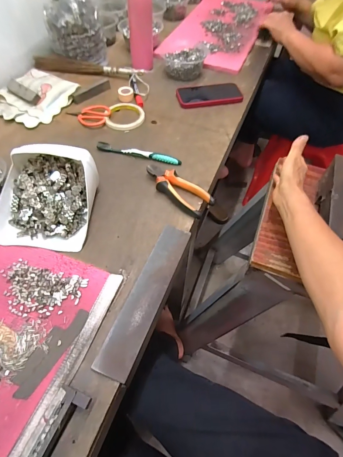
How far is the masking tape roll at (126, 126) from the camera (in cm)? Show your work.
Edge pixels: (105, 118), (145, 118)
Real span parallel to the image plane ≈ 9.5 cm
Span in pixels = 145 − 105 = 40 px
Focal length ≈ 270 px
Distance = focal length × real span / span in pixels = 270 × 9.5 / 40 = 64.1 cm
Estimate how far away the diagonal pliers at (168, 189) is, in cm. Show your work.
Edge pixels: (154, 165), (210, 205)
Real span parallel to the image plane ≈ 13.3 cm
Span in pixels = √((210 − 154)² + (205 − 165)²) = 69 px
Distance = focal length × real span / span in pixels = 270 × 13.3 / 69 = 52.0 cm
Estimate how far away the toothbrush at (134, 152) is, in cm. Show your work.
Edge pixels: (96, 145), (181, 162)
Real span parallel to the image plane ≈ 18.7 cm
Span in pixels = √((181 − 96)² + (162 − 145)²) = 87 px
Distance = focal length × real span / span in pixels = 270 × 18.7 / 87 = 58.0 cm
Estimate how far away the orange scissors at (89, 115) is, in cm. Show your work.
Edge pixels: (67, 113), (111, 111)
Real span parallel to the image plane ≈ 10.7 cm
Span in pixels = √((111 − 67)² + (113 − 111)²) = 44 px
Distance = focal length × real span / span in pixels = 270 × 10.7 / 44 = 65.7 cm
